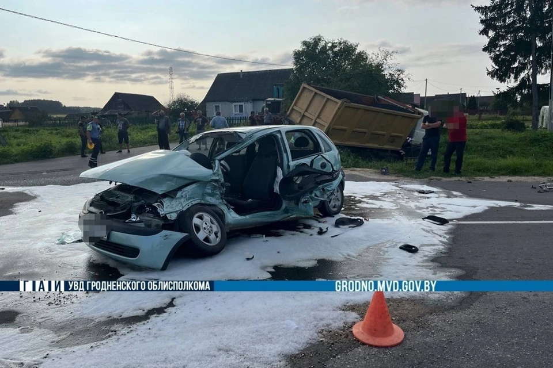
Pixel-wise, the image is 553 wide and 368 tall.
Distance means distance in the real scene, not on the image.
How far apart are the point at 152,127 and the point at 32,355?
38600mm

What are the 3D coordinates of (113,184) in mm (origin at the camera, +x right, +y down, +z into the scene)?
(-3812, 7, 10195)

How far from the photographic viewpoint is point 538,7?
90.0 ft

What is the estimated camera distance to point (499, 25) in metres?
28.6

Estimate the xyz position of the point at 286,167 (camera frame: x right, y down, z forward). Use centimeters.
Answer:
(14, -24, 609)

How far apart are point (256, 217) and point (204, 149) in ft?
4.81

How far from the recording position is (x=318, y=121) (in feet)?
44.6

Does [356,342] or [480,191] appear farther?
[480,191]

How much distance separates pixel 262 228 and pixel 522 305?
357 cm

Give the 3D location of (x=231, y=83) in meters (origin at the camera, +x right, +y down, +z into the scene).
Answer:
(-5.47, -12.38, 53.50)

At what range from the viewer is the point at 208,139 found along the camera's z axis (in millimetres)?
6809

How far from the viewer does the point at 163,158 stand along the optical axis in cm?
536

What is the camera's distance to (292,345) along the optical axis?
3252 millimetres

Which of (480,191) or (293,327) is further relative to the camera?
(480,191)

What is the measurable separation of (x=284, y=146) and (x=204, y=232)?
188 centimetres

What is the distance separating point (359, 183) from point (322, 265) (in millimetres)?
5929

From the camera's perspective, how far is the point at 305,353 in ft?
10.3

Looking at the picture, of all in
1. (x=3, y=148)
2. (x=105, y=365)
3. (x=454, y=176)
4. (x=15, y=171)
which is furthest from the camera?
(x=3, y=148)

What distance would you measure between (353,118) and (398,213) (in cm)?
626

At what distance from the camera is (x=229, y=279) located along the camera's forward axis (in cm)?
452

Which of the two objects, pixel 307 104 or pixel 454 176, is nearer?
pixel 454 176

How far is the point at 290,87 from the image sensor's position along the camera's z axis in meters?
25.0

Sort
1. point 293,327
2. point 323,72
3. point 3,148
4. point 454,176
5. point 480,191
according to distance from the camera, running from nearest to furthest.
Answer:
point 293,327
point 480,191
point 454,176
point 3,148
point 323,72
